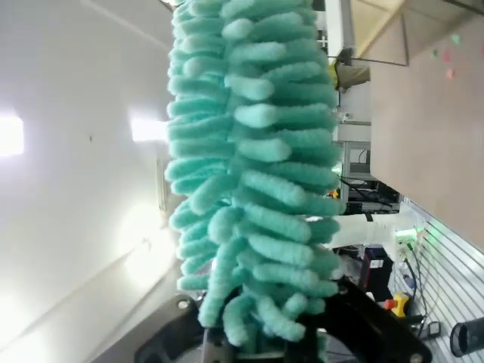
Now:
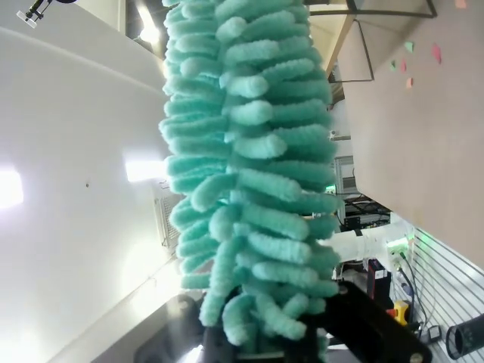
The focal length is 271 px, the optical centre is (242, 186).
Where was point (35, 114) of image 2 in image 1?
[45, 63]
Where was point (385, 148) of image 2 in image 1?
[411, 135]
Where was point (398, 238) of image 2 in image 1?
[407, 228]
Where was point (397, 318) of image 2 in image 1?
[396, 309]
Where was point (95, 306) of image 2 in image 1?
[86, 265]
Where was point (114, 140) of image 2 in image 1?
[123, 97]
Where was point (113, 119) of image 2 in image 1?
[124, 76]
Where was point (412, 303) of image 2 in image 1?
[413, 297]
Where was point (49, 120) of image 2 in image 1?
[58, 70]
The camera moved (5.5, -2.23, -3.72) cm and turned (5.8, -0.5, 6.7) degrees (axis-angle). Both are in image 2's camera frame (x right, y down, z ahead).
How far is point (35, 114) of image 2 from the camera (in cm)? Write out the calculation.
Match in image 1: (45, 63)
Lens distortion: too large to triangulate
Depth by eye ≈ 144.0 cm
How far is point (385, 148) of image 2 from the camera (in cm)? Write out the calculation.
Match in image 1: (411, 135)
Lens distortion: too large to triangulate
Depth by eye ≈ 69.3 cm
